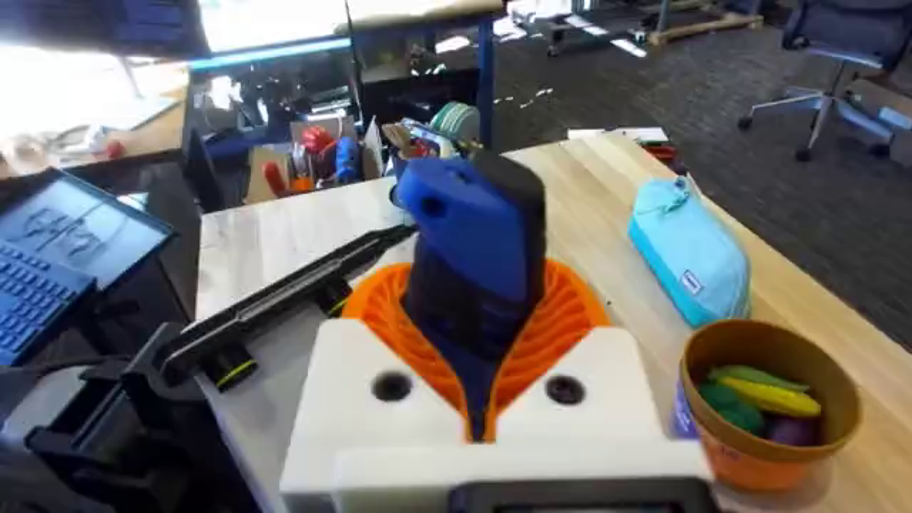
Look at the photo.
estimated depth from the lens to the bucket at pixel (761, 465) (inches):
16.8
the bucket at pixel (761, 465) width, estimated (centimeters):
13.8
